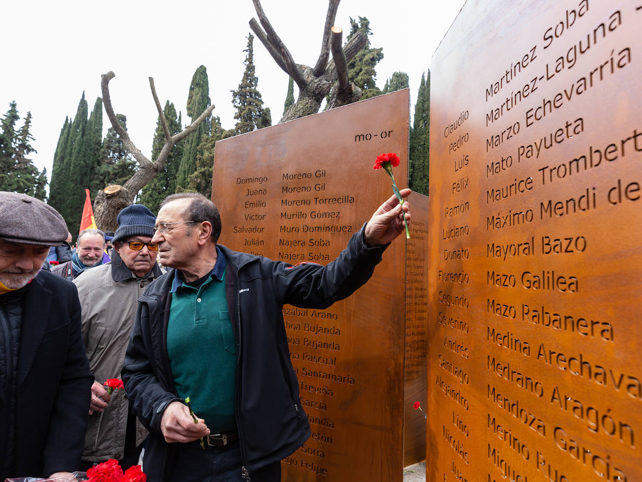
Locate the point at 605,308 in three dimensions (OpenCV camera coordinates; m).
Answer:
(0.64, 0.15, 0.96)

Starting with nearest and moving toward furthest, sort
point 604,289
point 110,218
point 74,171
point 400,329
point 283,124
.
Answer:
point 604,289 < point 400,329 < point 283,124 < point 110,218 < point 74,171

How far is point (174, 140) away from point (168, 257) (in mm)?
8561

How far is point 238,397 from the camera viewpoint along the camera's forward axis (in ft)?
6.29

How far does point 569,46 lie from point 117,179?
28.8 m

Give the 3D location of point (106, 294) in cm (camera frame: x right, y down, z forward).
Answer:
(-147, 37, 281)

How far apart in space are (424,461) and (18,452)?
4.24 m

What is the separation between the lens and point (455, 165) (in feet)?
5.97

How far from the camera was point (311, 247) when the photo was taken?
278cm

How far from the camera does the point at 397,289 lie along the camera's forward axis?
7.86 feet

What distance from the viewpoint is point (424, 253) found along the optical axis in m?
4.53

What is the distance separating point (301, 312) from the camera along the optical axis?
2.83 meters

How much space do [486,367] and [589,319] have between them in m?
0.56

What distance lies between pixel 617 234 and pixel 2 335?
2.22 meters

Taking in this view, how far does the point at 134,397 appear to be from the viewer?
204cm

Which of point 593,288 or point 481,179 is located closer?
point 593,288

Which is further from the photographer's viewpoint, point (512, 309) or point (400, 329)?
point (400, 329)

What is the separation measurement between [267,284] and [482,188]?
1123 millimetres

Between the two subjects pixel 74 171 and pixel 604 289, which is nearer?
pixel 604 289

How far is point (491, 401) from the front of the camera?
1446mm

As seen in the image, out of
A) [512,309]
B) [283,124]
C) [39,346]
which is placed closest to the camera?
[512,309]

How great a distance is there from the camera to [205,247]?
226cm

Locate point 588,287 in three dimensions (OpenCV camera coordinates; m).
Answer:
(0.63, 0.11, 1.01)
